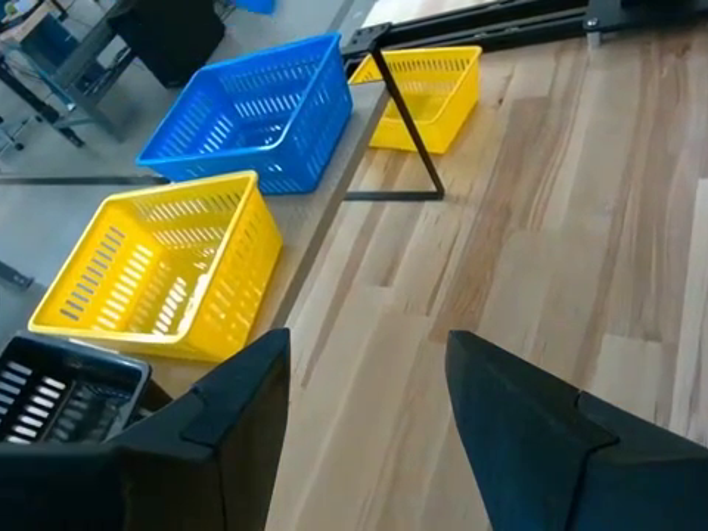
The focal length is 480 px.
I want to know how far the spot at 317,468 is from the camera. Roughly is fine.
It's 387 millimeters away.
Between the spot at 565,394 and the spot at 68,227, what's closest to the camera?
the spot at 565,394
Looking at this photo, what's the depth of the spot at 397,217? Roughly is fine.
508 millimeters from the camera.
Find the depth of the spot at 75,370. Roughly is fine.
Estimated at 324 millimeters.
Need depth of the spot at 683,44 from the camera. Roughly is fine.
I'd say 474 millimeters.
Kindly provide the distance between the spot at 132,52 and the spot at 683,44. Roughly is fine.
Best guess: 3601 millimeters.
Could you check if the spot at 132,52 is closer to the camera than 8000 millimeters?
Yes
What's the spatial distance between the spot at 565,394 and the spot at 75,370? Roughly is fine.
Best guess: 343 millimeters.
